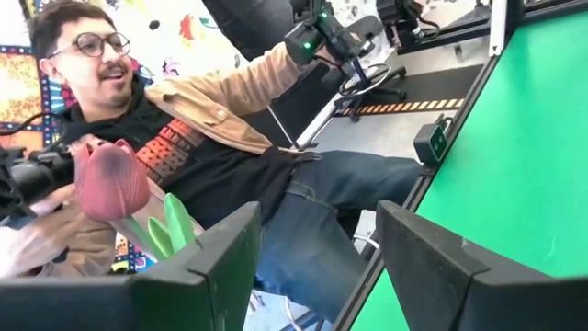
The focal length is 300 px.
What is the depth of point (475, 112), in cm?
52.1
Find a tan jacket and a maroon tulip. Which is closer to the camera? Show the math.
Tan jacket: pixel (230, 96), depth ≈ 77.5 cm
Maroon tulip: pixel (113, 193), depth ≈ 16.3 cm
Comparison: 16.3 < 77.5
Closer to the camera: maroon tulip
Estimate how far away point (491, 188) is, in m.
0.391
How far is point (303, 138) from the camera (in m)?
2.617
